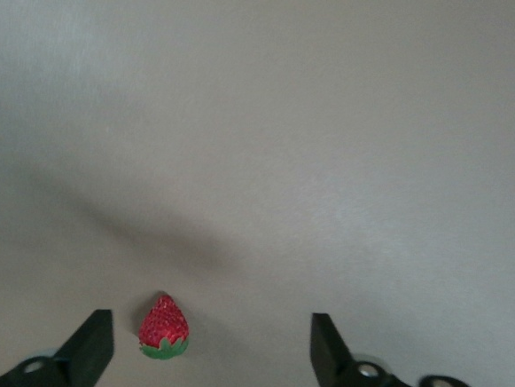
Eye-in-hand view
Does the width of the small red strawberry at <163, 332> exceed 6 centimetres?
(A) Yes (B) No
(B) No
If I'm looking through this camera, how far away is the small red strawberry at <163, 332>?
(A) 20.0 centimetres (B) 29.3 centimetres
(A) 20.0 centimetres
